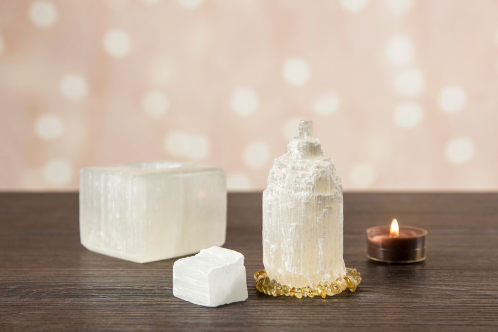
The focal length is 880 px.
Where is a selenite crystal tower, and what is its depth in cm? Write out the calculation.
Pixel: (304, 222)
Endpoints: (302, 121), (305, 295)
Apparent size = √((305 − 302)² + (295 − 121)²) = 174 px
Real size ≈ 10.3 cm
Distance = focal length × real size / apparent size = 880 × 10.3 / 174 = 52.1 cm
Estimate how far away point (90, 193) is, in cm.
61.2
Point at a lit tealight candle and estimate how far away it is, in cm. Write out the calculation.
Pixel: (396, 243)
Endpoints: (367, 242), (424, 245)
Apparent size = √((424 − 367)² + (245 − 242)²) = 57 px
Real size ≈ 3.9 cm
Distance = focal length × real size / apparent size = 880 × 3.9 / 57 = 60.2 cm
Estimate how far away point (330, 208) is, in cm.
51.9
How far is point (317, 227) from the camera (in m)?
0.52
